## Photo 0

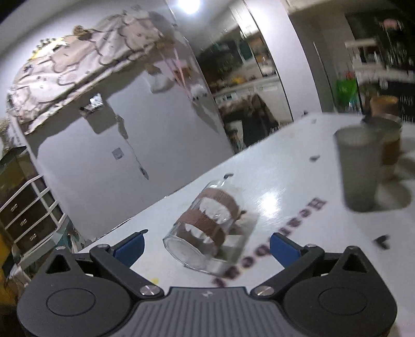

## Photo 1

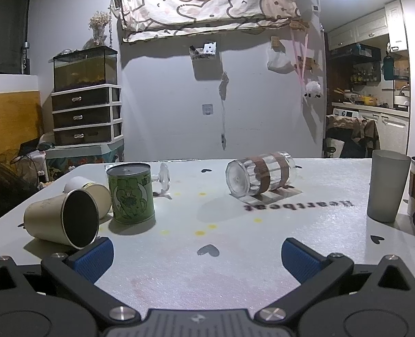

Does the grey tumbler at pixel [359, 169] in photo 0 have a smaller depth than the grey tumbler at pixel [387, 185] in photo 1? Yes.
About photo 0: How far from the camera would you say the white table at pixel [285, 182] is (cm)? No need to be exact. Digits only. 37
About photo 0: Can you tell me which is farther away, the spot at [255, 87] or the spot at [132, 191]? spot at [255, 87]
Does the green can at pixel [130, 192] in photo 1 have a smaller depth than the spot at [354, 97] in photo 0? Yes.
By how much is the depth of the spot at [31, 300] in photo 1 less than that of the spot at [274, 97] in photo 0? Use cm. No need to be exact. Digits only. 187
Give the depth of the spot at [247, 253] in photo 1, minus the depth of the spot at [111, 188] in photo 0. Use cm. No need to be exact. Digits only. -69
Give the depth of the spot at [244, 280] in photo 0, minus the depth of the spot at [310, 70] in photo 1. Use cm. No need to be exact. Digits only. -100
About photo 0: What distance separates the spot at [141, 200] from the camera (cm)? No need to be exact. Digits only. 109
